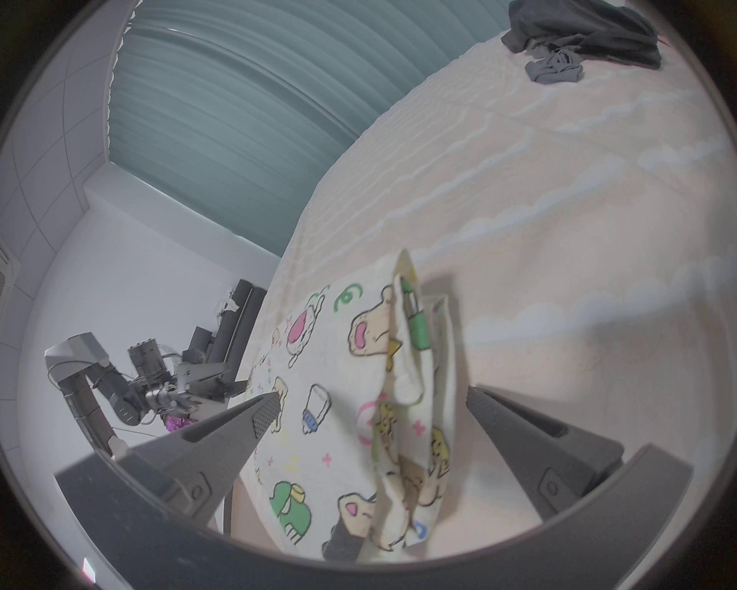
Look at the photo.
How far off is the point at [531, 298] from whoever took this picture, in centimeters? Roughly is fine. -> 9
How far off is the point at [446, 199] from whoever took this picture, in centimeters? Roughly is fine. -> 17
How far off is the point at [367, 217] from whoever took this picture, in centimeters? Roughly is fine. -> 29
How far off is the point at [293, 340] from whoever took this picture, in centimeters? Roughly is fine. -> 15
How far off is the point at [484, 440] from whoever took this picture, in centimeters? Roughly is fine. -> 7
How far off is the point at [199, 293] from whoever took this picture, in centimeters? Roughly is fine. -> 167
